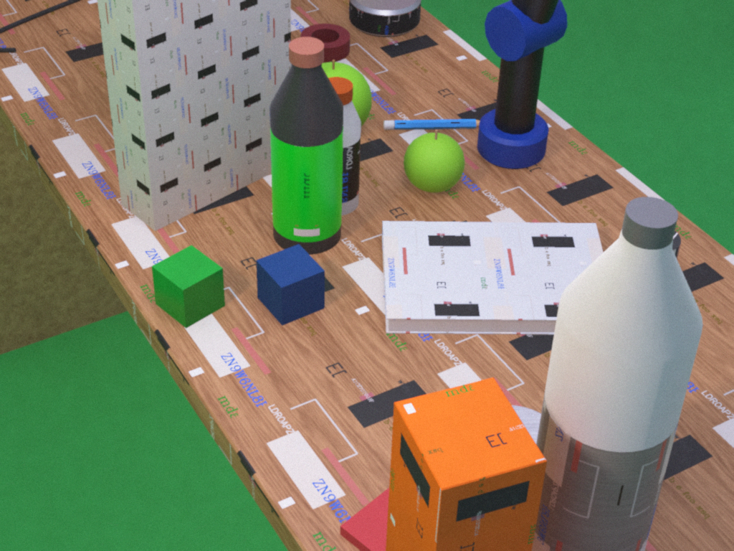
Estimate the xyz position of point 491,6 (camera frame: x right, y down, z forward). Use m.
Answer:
(0.304, -0.657, 3.155)

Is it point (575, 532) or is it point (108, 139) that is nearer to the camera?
point (575, 532)

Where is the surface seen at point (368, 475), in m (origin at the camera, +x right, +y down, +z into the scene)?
(0.001, 0.154, 0.996)

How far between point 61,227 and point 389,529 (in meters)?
1.347

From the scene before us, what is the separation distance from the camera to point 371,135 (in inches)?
53.42

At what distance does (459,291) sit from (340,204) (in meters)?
0.143

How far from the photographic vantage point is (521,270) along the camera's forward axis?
1164mm

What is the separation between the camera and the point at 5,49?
4.795 feet

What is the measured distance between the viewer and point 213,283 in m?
1.115

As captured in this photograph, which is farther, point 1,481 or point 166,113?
point 1,481

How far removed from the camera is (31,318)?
2162mm

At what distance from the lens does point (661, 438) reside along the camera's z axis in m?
0.816

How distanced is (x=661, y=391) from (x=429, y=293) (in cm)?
37.9

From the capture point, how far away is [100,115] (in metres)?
1.371

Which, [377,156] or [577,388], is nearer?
[577,388]

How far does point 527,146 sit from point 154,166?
14.79 inches

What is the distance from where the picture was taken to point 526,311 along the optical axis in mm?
1122
